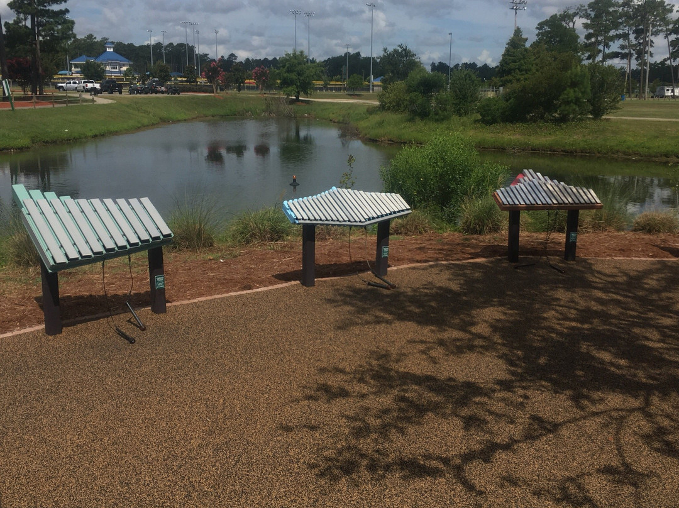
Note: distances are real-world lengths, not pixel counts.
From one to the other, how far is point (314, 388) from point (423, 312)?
2.22m

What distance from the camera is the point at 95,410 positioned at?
497 centimetres

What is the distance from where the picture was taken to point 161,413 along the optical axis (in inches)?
194

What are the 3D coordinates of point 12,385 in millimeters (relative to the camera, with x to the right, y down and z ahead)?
(-2529, 1018, 5391)

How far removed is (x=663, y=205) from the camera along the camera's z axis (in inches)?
794

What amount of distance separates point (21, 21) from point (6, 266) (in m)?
50.6

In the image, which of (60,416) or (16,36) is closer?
(60,416)

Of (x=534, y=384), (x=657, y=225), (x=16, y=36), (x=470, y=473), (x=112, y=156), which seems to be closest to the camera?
(x=470, y=473)

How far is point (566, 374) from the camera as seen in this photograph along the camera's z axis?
18.7 feet

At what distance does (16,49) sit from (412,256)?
53.1 meters

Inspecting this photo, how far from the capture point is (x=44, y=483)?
4078 millimetres

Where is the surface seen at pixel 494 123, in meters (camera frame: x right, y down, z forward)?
(10.18, -8.57, 45.81)

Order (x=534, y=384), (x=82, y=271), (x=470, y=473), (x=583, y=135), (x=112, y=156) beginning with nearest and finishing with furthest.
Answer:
(x=470, y=473) → (x=534, y=384) → (x=82, y=271) → (x=112, y=156) → (x=583, y=135)

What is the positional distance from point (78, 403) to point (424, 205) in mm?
10936

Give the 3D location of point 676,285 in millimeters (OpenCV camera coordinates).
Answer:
(3997, 377, 8281)

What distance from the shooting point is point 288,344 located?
630cm

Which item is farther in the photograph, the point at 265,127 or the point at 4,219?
the point at 265,127

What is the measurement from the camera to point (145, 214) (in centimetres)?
685

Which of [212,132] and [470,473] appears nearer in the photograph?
[470,473]

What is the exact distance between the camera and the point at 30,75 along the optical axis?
192 feet

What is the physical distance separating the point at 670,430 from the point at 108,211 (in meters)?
5.14

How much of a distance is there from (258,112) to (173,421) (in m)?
65.1

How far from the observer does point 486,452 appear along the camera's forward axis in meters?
4.43
